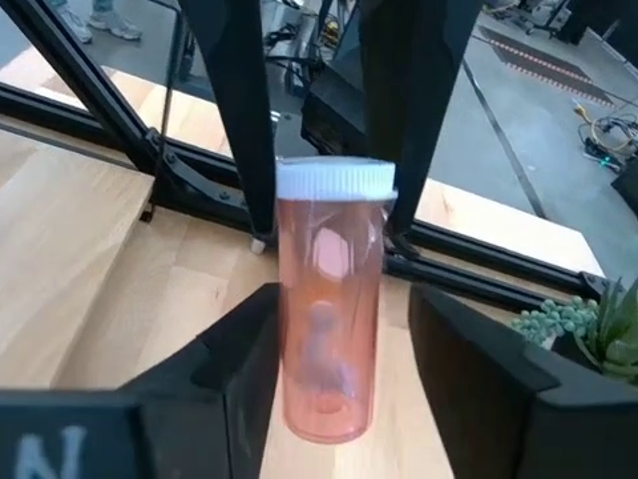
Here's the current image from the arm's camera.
Where is the spiky succulent seen at [630, 339] left-right relative to the gripper fingers, and how far?
A) left: 23.5 centimeters B) right: 23.5 centimeters
B) right: 23.5 centimeters
Given the gripper's current pointing direction, how far ahead of the fingertips is the spiky succulent seen at [630, 339]?
A) 38.9 centimeters B) 17.8 centimeters
B) 17.8 centimeters
As viewed from the wrist camera, by how much is the spiky succulent seen at [630, 339] above or below the gripper's line?
A) down: 13.0 centimeters B) up: 13.0 centimeters
A) down: 13.0 centimeters
